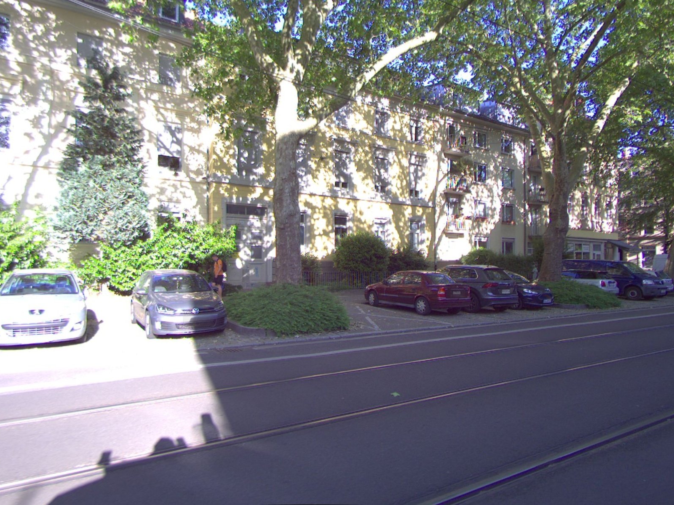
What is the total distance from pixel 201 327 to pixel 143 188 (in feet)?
31.3

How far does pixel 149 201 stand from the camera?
19.4 metres

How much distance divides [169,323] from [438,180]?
1001 inches

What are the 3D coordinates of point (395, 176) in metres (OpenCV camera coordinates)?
(3.92, -4.93, 28.42)

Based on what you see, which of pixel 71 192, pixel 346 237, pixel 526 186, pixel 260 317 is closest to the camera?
pixel 260 317

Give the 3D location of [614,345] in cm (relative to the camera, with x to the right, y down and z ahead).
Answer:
(511, 165, 794)

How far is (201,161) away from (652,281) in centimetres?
2295

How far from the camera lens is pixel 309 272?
69.1 ft

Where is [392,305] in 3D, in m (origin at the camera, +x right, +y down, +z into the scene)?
(2.06, 1.90, 15.61)

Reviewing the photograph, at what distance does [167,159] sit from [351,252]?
12.9 meters

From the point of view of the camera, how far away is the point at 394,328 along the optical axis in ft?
35.5

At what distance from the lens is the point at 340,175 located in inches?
1025

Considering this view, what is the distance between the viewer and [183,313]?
8666mm

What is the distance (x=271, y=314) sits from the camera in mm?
9803

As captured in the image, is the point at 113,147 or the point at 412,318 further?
the point at 113,147

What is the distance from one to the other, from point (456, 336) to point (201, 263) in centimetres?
1504

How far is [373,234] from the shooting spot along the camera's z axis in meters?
22.6

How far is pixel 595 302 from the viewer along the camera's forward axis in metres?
17.3

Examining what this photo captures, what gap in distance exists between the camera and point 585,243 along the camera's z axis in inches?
1666

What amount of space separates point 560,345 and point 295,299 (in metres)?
5.77

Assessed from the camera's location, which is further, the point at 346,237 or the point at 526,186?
the point at 526,186

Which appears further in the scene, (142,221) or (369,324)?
(142,221)

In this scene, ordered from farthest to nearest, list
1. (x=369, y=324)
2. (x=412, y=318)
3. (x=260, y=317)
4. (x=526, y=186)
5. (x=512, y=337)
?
(x=526, y=186), (x=412, y=318), (x=369, y=324), (x=260, y=317), (x=512, y=337)
